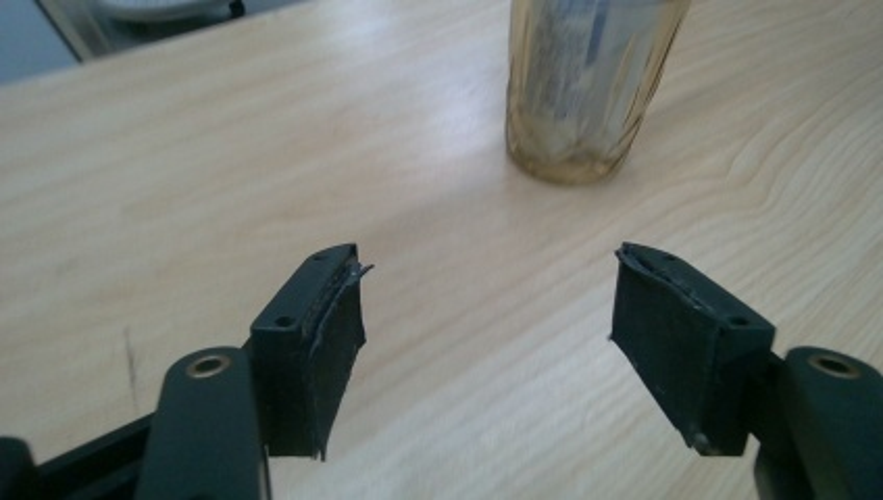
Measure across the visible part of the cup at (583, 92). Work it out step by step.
Real span ≈ 7.3 cm
Opposite edges: (507, 92), (654, 92)
Span in the image = 654 − 507 = 147 px
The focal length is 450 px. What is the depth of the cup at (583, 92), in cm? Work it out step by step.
Distance from the camera = focal length × real span ÷ span in the image = 450 × 7.3 ÷ 147 = 22.3 cm
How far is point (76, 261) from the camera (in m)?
0.226
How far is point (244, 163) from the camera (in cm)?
26.8
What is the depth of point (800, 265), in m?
0.216
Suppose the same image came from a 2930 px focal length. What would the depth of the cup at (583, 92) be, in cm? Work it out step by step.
Distance from the camera = focal length × real span ÷ span in the image = 2930 × 7.3 ÷ 147 = 145.5 cm
